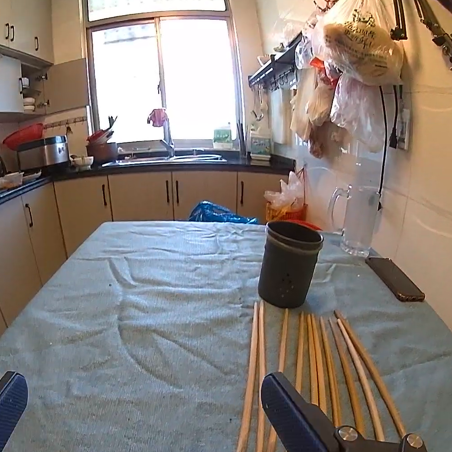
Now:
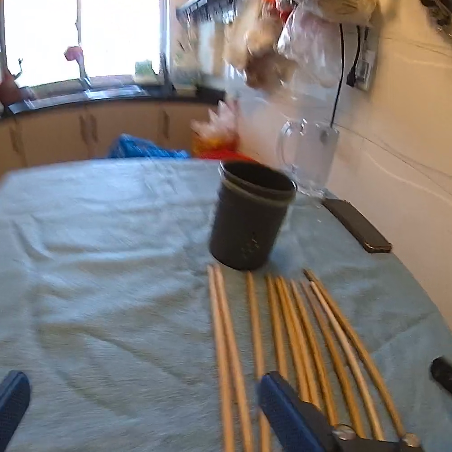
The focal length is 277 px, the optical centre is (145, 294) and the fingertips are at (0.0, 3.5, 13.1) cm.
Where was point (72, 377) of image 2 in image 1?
[141, 359]
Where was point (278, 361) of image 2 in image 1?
[296, 371]
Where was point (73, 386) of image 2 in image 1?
[140, 364]
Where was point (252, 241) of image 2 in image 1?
[287, 282]
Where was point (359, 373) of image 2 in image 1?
[368, 388]
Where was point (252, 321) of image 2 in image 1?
[281, 342]
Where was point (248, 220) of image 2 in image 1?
[284, 266]
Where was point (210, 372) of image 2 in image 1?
[242, 369]
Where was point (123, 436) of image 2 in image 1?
[170, 398]
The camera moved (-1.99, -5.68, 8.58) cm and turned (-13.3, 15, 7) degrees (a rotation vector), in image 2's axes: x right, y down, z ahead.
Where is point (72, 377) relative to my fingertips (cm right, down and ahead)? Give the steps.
In image 1: (141, 359)
Lens distortion: small
With the camera's turn undone = (141, 359) rotated by (13.3, -15, -7) degrees = (72, 299)
Disparity in y = 299 - 377 = -78 px
Pixels from centre = 299 - 294 = 5 px
Depth = (focal length * move down - pixels from centre * move ahead) / disparity = (277 * (-5.68) - 5 * 8.58) / (-78) = (-1573.36 - 42.9) / (-78) = -1616.26 / (-78) = 20.7 cm
Right of the camera ≈ -5.7 cm
Down from the camera ≈ 6.6 cm
From the fingertips = (right, down, depth) - fingertips = (-5.7, 6.6, 20.7) - (0.0, 3.5, 13.1) = (-5.7, 3.1, 7.6) cm
Between the fingers? no
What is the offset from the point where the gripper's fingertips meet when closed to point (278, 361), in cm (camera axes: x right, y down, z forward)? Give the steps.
In image 1: (296, 371)
Lens distortion: significant, but it mostly cancels in the depth
With the camera's turn undone = (296, 371) rotated by (13.3, -15, -7) degrees = (213, 288)
Disparity in y = 288 - 361 = -73 px
Pixels from centre = 288 - 294 = -6 px
Depth = (focal length * move down - pixels from centre * move ahead) / disparity = (277 * (-5.68) - (-6) * 8.58) / (-73) = (-1573.36 - (-51.48)) / (-73) = -1521.88 / (-73) = 20.8 cm
Right of the camera ≈ 11.1 cm
Down from the camera ≈ 5.7 cm
From the fingertips = (right, down, depth) - fingertips = (11.1, 5.7, 20.8) - (0.0, 3.5, 13.1) = (11.1, 2.2, 7.7) cm
Between the fingers? no
